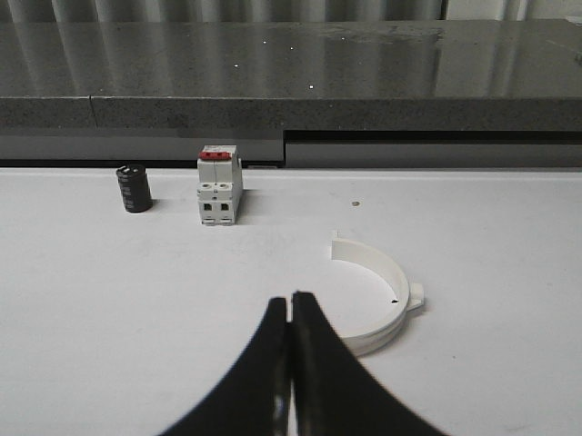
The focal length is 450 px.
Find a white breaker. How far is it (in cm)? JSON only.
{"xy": [219, 163], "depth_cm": 45.1}
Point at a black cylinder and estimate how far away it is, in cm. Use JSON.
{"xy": [132, 177], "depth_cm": 47.3}
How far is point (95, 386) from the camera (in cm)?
30.2
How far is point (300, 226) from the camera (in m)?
0.47
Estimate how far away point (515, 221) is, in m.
0.47
